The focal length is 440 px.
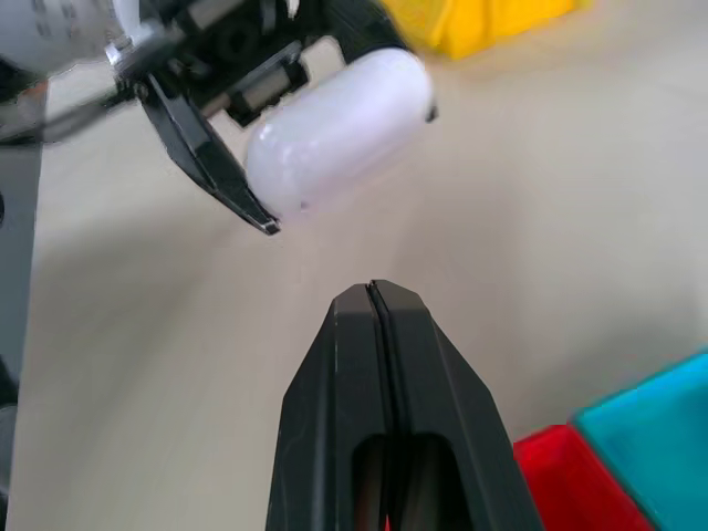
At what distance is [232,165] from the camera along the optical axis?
4.86 inches

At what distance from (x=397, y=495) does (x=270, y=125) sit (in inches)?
3.26

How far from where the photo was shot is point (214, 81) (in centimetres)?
15.8

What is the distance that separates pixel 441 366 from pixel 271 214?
0.07 meters

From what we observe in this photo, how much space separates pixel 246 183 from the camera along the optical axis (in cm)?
11.9

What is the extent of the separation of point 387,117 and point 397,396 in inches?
2.76

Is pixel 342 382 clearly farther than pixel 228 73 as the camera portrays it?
No

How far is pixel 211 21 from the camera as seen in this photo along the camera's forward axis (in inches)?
5.53

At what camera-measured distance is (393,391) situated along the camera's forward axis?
6.3 centimetres

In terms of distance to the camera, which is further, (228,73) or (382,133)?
(228,73)

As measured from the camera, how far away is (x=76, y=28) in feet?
0.65

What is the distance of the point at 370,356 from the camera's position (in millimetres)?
66

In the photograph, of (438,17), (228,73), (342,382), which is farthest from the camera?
(438,17)

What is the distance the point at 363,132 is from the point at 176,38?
7.7 cm

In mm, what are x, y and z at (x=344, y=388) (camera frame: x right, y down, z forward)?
(0, 17, 61)

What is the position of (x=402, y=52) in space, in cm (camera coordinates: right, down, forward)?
(1.4, -5.4, 11.0)

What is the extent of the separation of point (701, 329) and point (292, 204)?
0.17m

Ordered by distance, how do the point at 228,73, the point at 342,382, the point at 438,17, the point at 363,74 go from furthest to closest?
the point at 438,17
the point at 228,73
the point at 363,74
the point at 342,382

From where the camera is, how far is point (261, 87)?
6.54 inches

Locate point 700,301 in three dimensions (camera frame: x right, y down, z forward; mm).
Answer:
(149, 15, 182)

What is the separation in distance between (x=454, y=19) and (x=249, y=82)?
224mm

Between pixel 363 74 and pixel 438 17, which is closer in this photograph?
pixel 363 74

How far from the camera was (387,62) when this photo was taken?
10.7 cm
